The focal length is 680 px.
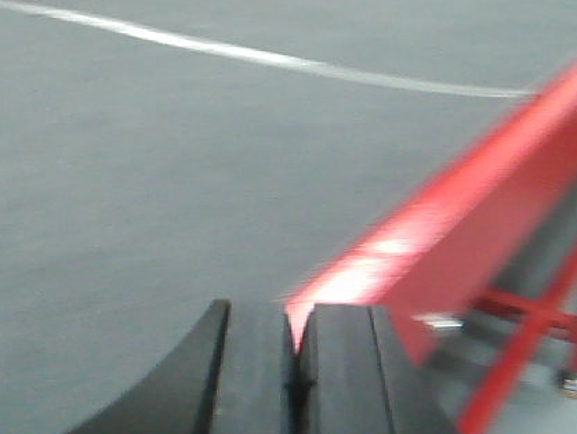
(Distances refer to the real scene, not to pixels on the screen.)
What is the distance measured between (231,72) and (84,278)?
0.373m

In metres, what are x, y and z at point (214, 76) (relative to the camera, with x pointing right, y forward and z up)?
(-0.074, 0.681, 0.141)

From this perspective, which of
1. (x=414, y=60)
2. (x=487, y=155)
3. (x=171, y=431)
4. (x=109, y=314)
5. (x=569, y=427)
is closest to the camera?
(x=171, y=431)

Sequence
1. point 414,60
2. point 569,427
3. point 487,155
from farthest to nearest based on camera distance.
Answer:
point 569,427 → point 414,60 → point 487,155

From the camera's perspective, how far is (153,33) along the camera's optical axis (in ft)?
2.788

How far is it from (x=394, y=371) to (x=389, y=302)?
240 millimetres

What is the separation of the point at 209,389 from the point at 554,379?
136.6cm

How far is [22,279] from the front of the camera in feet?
1.195

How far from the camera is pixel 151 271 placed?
1.218ft

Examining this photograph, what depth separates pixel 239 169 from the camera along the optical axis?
18.90 inches

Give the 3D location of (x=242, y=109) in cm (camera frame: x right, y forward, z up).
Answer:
(-4.0, 58.9, 9.3)

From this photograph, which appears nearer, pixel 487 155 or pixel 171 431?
pixel 171 431

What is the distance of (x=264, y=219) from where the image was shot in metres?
0.417

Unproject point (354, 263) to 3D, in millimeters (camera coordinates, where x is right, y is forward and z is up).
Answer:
(34, 357, -24)

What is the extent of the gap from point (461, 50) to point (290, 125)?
10.90 inches

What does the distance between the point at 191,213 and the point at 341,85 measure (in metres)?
0.268

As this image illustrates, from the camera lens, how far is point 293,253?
378 millimetres

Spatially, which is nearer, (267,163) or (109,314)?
(109,314)

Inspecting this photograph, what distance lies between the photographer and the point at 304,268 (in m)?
0.360

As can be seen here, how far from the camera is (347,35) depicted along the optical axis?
0.800 m

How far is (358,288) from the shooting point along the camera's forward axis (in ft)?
1.089

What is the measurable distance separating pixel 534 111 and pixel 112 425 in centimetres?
53.6
